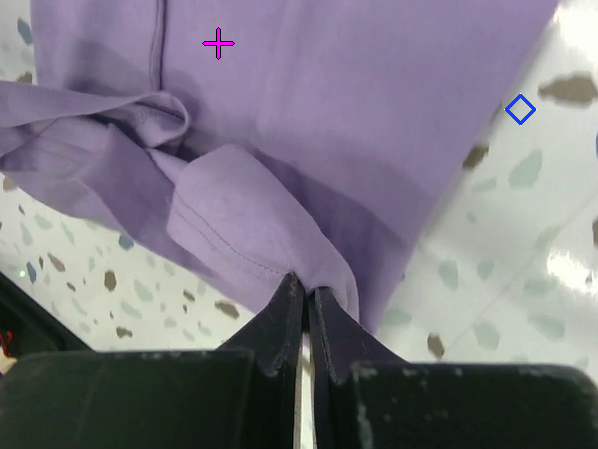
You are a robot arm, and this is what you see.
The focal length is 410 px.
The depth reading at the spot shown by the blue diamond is sixteen centimetres.
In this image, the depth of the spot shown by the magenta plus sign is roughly twenty centimetres.
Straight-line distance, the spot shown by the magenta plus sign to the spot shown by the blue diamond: fourteen centimetres.
